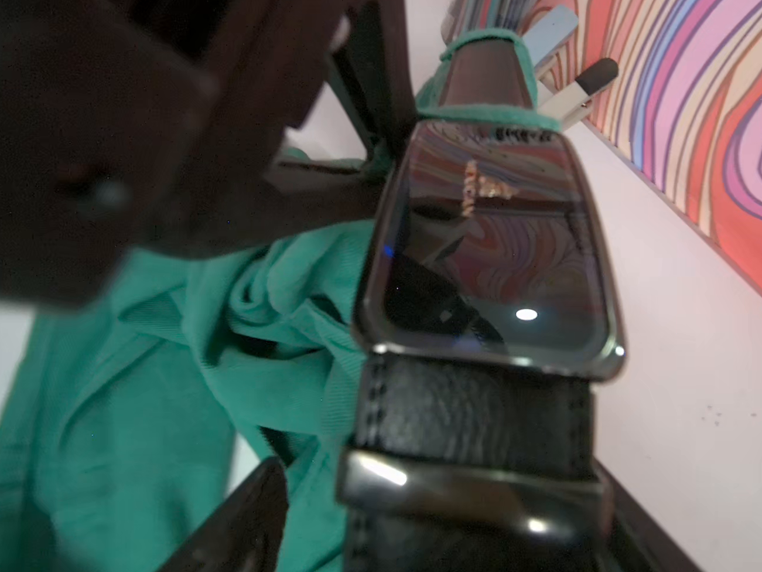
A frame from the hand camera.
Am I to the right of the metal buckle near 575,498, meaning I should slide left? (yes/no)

no

